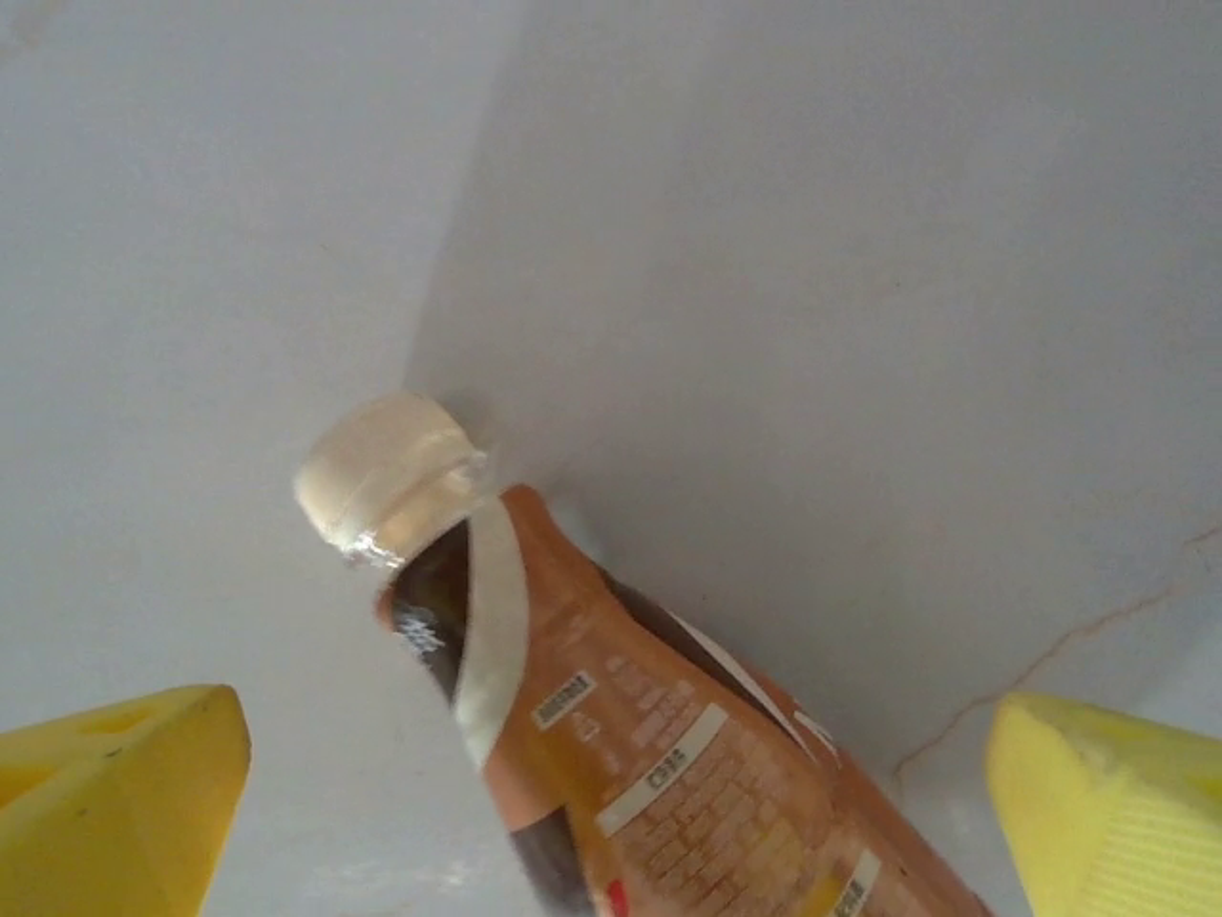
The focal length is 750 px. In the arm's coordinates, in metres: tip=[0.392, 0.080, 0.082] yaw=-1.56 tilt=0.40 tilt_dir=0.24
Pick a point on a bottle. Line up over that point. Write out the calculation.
Bottle: at (663, 784)
Spot straight below the gripper: (633, 653)
Error right in the picture ≈ 0.005 m
Error up in the picture ≈ -0.016 m
Picture right, in the arm's axes = (cos(yaw), sin(yaw)) = (cos(-1.56), sin(-1.56)) = (0.011, -1.000)
Picture up, in the arm's axes = (-sin(yaw), cos(yaw)) = (1.000, 0.011)
Move = error right × picture right + error up × picture up = 0.005 × (0.011, -1.000) + (-0.016) × (1.000, 0.011) = (-0.016, -0.005) m
Target = tip + move = (0.392, 0.080) + (-0.016, -0.005) = (0.376, 0.075) m
Distance to move = √((-0.016)² + (-0.005)²) = 0.017 m
Lined up already (within 0.02 m)? 0.017 < 0.02, so yes
